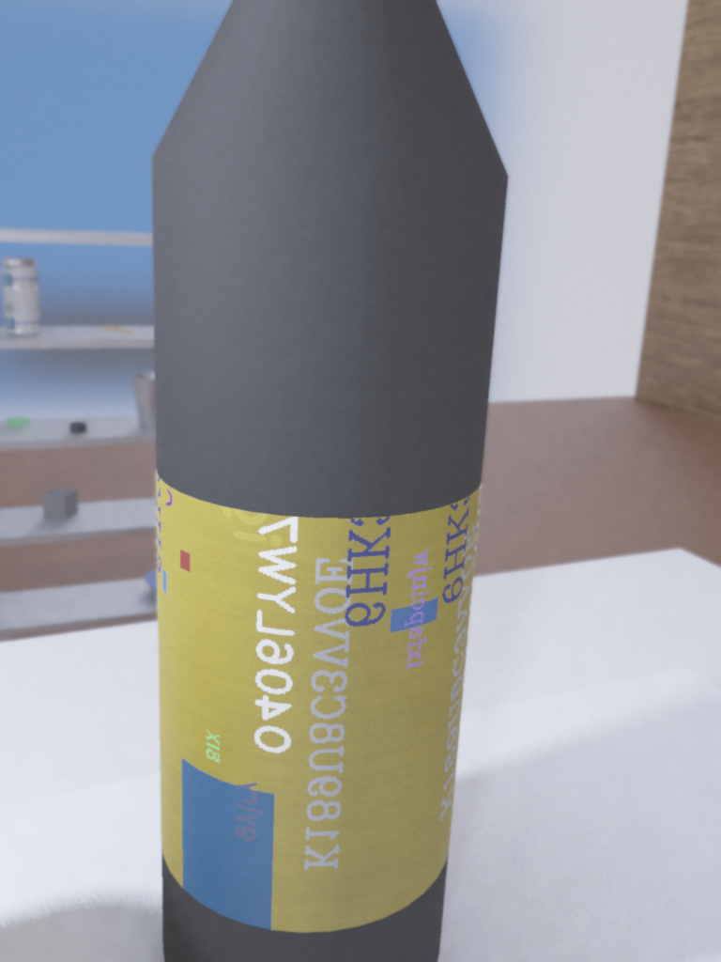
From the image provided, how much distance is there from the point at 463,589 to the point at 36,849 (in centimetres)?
19.5

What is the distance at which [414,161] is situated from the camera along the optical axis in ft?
0.63

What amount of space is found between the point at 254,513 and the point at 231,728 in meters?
0.06

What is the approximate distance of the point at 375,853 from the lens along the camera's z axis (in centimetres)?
24.1

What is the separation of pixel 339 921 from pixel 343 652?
7.8 centimetres

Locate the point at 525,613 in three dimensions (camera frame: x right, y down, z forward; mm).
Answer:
(97, 78, 544)

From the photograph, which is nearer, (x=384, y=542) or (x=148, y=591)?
(x=384, y=542)

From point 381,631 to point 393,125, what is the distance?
115mm

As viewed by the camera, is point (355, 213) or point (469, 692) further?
point (469, 692)

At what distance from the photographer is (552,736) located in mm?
416

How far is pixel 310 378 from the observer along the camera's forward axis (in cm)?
20.2

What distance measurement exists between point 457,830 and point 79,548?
8.758ft

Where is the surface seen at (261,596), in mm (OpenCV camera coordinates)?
(-23, 27, 218)

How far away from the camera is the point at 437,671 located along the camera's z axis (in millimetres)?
238

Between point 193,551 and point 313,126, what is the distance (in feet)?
0.33

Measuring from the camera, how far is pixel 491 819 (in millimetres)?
356

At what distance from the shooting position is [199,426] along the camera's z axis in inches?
8.43

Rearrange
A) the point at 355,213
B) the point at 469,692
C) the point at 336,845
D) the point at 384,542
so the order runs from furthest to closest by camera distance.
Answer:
the point at 469,692, the point at 336,845, the point at 384,542, the point at 355,213

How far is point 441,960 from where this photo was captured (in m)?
0.29

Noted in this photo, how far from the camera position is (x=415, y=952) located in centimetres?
26.3

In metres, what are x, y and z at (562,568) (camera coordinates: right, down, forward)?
(0.136, 0.059, 0.618)

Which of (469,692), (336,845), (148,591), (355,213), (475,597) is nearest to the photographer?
(355,213)
